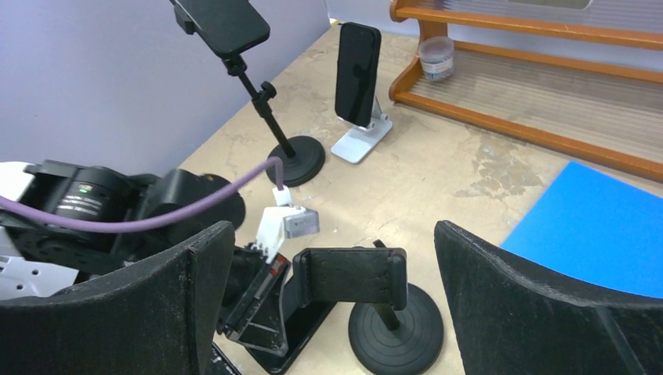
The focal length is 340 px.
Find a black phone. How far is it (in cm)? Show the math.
Pixel: (360, 42)
Opposite edges: (351, 123), (361, 25)
Apparent size = sqrt((361 - 351)^2 + (123 - 25)^2) = 99 px
True size: about 14.8 cm
Depth = focal length * true size / apparent size = 340 * 14.8 / 99 = 50.8 cm
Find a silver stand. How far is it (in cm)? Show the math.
Pixel: (360, 140)
Opposite edges: (343, 158), (383, 113)
Apparent size = sqrt((383 - 343)^2 + (158 - 113)^2) = 60 px
True size: about 10.8 cm
Depth = focal length * true size / apparent size = 340 * 10.8 / 60 = 61.2 cm
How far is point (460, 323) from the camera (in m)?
0.120
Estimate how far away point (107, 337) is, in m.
0.067
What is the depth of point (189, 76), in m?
0.690
